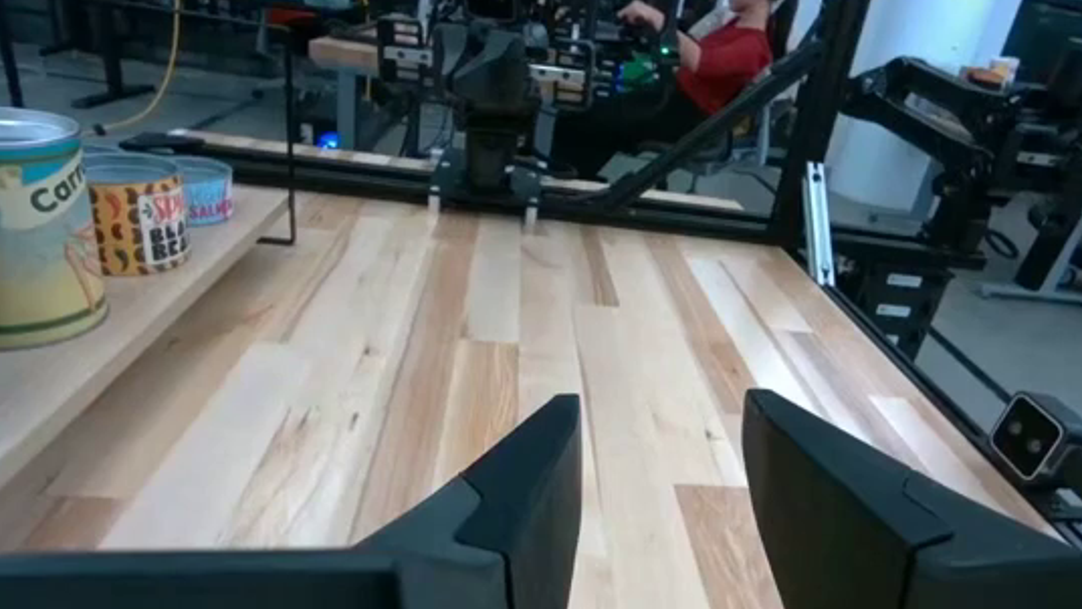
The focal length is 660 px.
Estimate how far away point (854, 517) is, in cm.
6.8
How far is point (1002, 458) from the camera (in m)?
0.43
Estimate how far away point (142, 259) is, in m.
0.39
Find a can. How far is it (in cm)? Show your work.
Position in the image: (23, 247)
Endpoints: (1, 107), (39, 344)
Size in pixels = sqrt((39 - 1)^2 + (344 - 107)^2) = 240 px
True size: about 11.2 cm
Distance = focal length * true size / size in pixels = 660 * 11.2 / 240 = 30.8 cm
